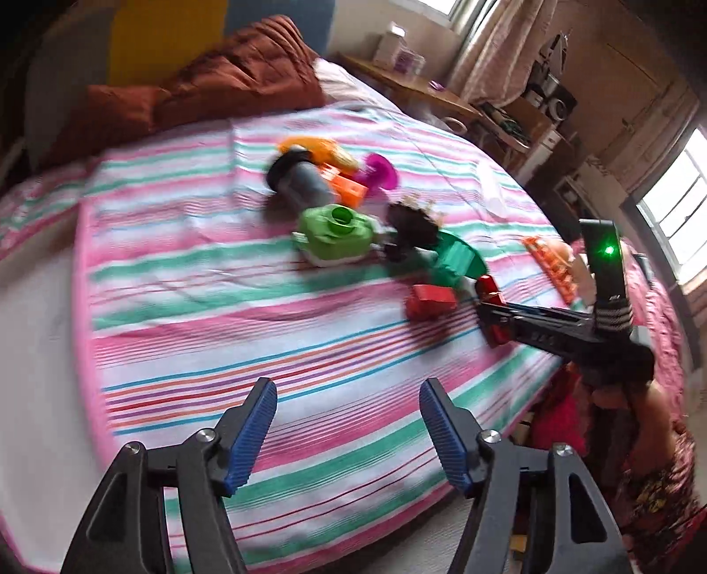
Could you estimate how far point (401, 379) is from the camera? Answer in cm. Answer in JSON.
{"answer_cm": 19.6}
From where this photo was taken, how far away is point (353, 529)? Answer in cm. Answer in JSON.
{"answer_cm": 13.1}
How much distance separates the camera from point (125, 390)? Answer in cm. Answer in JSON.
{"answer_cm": 13.0}
